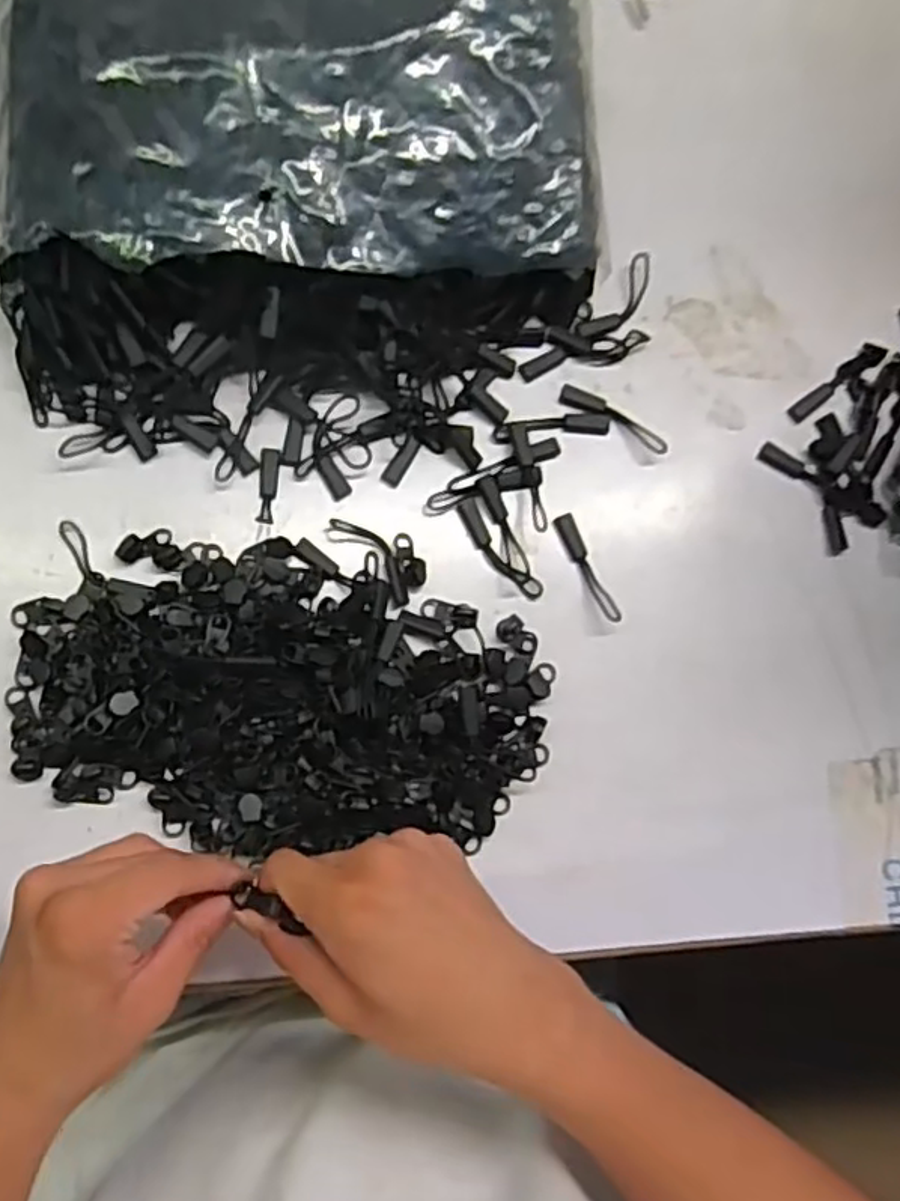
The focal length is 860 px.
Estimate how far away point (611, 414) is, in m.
0.435
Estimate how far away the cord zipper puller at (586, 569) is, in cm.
42.8
